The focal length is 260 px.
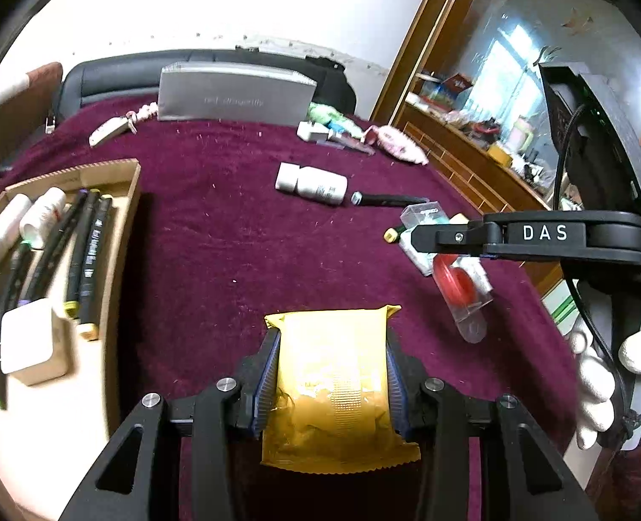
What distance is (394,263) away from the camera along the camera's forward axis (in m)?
0.26

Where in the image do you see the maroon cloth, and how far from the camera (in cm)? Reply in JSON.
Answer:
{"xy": [226, 246], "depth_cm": 20.6}

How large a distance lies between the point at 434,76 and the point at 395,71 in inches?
17.62

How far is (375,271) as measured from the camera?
0.24 metres

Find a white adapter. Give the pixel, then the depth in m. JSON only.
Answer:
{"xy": [312, 131], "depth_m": 0.413}

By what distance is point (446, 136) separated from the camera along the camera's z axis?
990 millimetres

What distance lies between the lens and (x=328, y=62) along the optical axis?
126.2cm

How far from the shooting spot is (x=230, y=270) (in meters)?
0.19

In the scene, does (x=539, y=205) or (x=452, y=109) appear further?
(x=452, y=109)

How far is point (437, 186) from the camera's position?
1.553ft

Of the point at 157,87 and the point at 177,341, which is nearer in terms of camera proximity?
the point at 177,341

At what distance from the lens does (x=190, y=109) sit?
356 millimetres

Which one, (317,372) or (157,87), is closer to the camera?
(317,372)

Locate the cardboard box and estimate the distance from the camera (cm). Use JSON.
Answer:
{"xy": [115, 220], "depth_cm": 17.9}

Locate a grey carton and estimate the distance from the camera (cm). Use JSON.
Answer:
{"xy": [236, 98], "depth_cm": 37.2}

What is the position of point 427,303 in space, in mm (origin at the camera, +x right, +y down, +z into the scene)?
(102, 41, 231)

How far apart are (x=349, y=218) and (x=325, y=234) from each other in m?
0.05

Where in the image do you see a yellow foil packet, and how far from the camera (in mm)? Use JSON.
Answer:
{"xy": [334, 386], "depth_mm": 88}

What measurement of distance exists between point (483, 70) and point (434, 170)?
3.363 ft

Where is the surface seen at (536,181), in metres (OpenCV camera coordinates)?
(0.828, -0.313, 0.708)

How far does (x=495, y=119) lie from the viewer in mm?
865

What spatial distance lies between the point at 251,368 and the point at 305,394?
0.02 m
